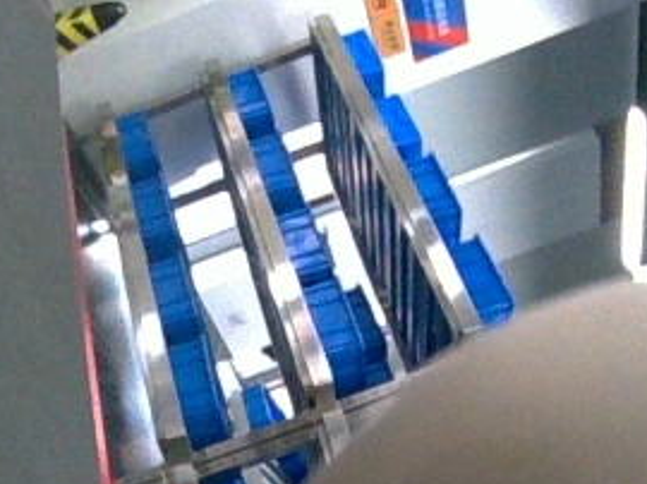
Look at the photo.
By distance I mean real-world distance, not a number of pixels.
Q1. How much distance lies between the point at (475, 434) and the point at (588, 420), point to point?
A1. 9 millimetres.

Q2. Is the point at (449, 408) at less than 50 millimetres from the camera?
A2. No.

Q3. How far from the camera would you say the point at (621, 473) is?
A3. 73 millimetres.

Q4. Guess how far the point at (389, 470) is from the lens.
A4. 83 millimetres.

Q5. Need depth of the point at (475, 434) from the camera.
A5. 81 millimetres.

